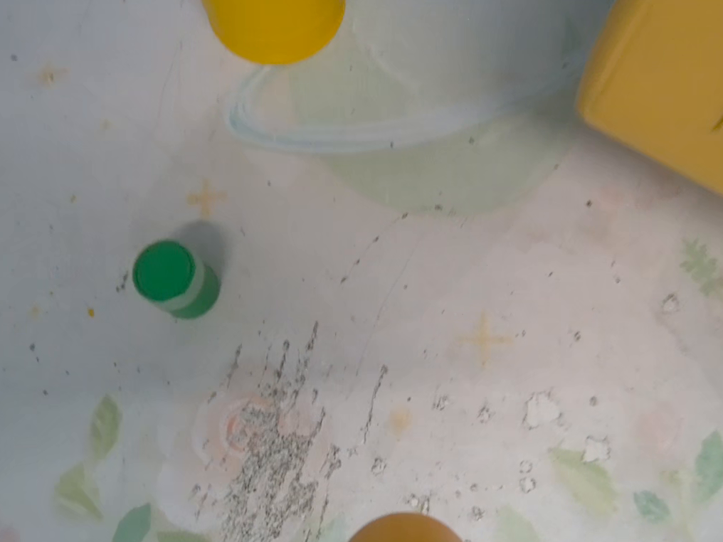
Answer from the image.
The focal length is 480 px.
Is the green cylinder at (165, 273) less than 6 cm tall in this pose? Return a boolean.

True

